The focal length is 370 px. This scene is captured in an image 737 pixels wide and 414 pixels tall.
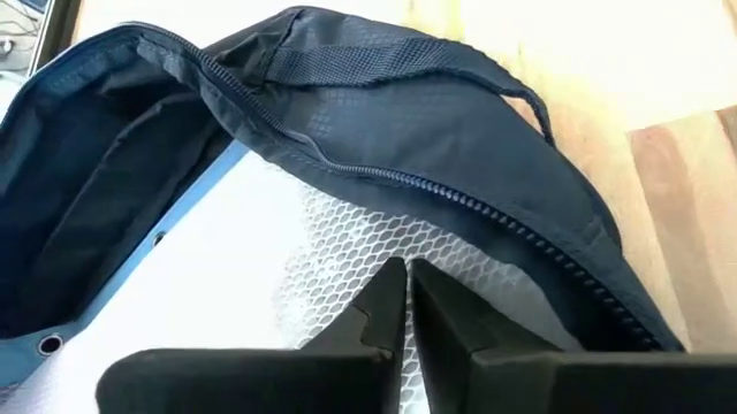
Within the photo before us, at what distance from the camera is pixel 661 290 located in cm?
10.7

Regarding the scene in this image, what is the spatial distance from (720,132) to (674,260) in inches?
1.60

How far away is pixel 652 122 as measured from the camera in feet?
0.387

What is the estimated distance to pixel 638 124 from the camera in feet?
0.392

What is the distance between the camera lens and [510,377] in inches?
1.81

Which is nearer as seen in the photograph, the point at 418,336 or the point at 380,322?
the point at 380,322

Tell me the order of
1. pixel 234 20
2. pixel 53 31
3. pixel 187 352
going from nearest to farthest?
pixel 187 352, pixel 234 20, pixel 53 31

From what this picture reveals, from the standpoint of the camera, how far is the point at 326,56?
0.142 metres

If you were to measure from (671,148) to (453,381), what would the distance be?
0.342 feet

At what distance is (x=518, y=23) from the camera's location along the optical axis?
0.490 ft

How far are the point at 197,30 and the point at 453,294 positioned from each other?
27.5cm

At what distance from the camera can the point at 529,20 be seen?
0.148 meters

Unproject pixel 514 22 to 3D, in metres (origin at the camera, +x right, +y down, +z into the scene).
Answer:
(0.058, -0.077, 0.151)

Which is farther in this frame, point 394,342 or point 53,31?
point 53,31

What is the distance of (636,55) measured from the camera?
12.5 centimetres

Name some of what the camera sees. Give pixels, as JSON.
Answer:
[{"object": "white mesh pouch", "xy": [346, 259]}]

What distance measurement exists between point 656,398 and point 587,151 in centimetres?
10.8

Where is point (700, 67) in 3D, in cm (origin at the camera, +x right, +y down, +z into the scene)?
(10.3, -4.5, 11.5)
